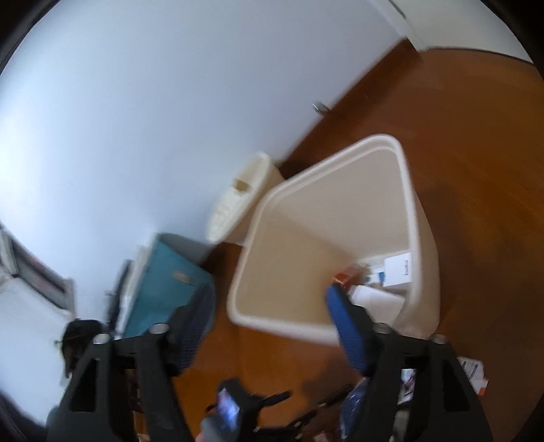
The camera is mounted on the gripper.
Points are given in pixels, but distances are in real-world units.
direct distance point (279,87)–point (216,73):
25 cm
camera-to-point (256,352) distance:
52 cm
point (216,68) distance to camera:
58 cm
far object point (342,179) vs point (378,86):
point (378,86)
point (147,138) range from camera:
68 cm
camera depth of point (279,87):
66 cm
